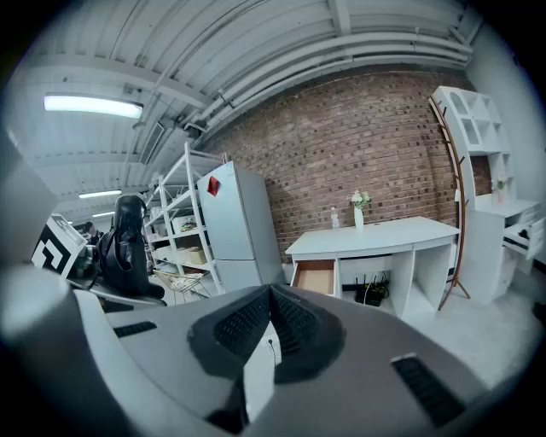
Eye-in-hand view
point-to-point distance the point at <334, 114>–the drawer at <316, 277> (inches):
62.2
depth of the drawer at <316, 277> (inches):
34.7
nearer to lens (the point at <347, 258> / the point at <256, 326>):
point at <256, 326>
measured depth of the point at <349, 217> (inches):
46.7
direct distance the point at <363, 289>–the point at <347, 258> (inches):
16.5
